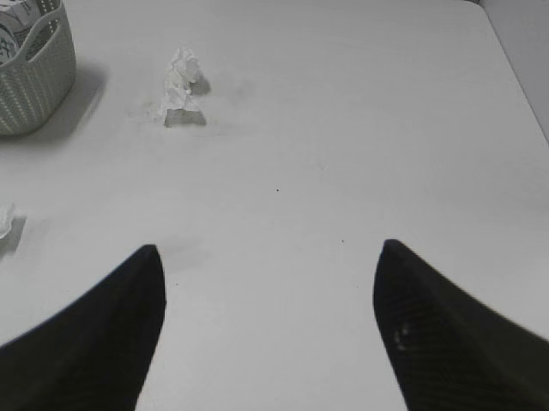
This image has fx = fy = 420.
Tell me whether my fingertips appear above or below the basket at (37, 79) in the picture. below
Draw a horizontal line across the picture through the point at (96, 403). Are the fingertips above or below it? above
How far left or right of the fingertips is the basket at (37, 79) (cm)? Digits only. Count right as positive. -21.8
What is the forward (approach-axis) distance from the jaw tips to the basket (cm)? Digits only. 32.0
